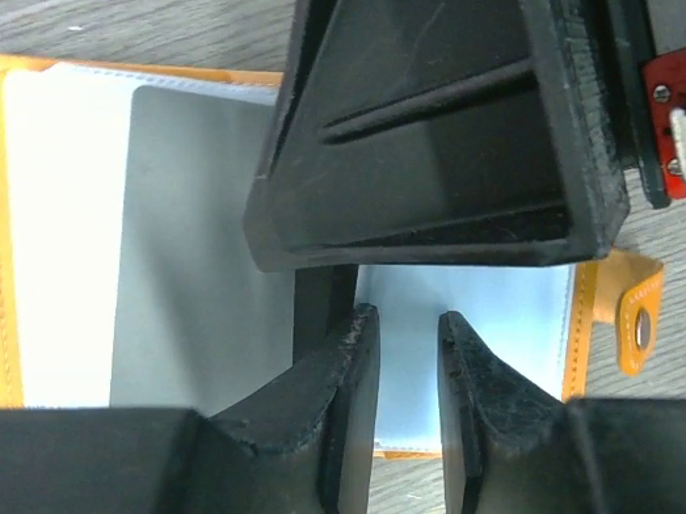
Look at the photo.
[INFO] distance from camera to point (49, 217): 15.2 cm.
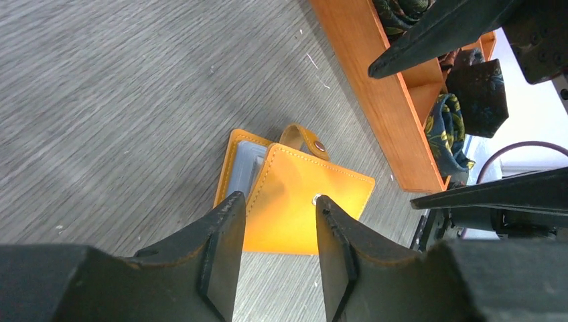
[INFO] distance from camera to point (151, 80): 15.7 cm.
